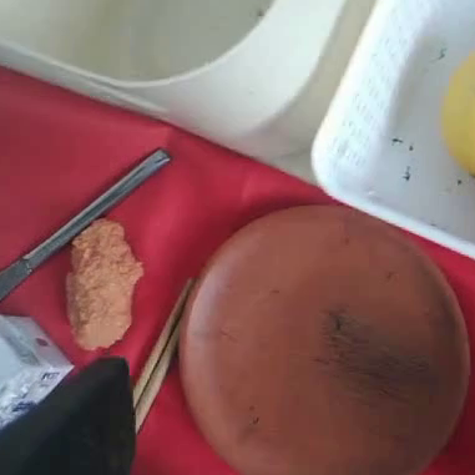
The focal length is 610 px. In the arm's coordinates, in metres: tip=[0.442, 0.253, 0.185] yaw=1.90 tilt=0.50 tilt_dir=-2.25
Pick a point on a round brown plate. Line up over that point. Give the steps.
Round brown plate: at (323, 348)
Spot straight below the gripper: (412, 323)
Offset right in the picture ≈ -0.046 m
Offset up in the picture ≈ -0.015 m
Picture right, in the arm's axes = (cos(yaw), sin(yaw)) = (cos(1.90), sin(1.90)) = (-0.323, 0.946)
Picture up, in the arm's axes = (-sin(yaw), cos(yaw)) = (-0.946, -0.323)
Move = offset right × picture right + offset up × picture up = -0.046 × (-0.323, 0.946) + (-0.015) × (-0.946, -0.323) = (0.029, -0.039) m
New position = tip + move = (0.442, 0.253) + (0.029, -0.039) = (0.471, 0.214) m
Length of the move = √(0.029² + (-0.039)²) = 0.049 m
Lined up already (within 0.02 m)? 0.049 ≥ 0.02, so no
